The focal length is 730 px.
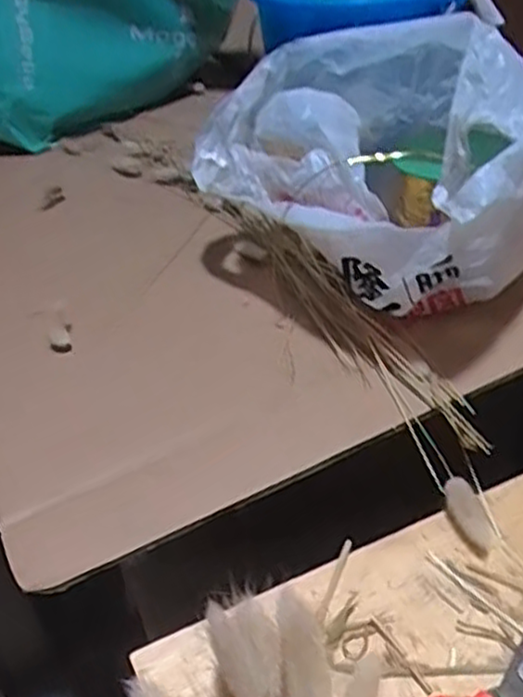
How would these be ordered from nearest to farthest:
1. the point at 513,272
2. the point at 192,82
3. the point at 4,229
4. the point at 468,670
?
the point at 468,670 → the point at 513,272 → the point at 4,229 → the point at 192,82

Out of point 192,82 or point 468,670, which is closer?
point 468,670

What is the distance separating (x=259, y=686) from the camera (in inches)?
9.91

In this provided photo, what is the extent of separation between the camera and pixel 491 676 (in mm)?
381

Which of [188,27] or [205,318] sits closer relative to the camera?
[205,318]

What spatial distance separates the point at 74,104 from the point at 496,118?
626 mm

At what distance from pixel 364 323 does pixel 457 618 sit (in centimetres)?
23.4

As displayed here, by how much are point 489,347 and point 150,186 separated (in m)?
0.44

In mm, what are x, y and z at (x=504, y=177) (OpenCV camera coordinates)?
(145, -102, 448)

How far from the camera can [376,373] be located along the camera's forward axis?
0.53 metres

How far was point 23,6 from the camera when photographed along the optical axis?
84.9cm

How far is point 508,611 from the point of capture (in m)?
0.41

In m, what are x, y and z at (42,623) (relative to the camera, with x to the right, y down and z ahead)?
(-0.279, 0.349, 0.908)

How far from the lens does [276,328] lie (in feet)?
1.95

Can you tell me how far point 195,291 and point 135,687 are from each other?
417mm

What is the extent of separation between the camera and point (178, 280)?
67.0 cm

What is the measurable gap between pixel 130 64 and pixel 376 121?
471 millimetres

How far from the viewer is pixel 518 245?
0.53 metres

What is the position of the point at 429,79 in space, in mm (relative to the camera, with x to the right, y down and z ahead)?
(135, -216, 606)

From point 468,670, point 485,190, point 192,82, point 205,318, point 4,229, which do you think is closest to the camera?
point 468,670

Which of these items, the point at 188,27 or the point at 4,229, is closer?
the point at 4,229

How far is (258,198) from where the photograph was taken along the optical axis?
0.58 m

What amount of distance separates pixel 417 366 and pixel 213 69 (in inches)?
26.93
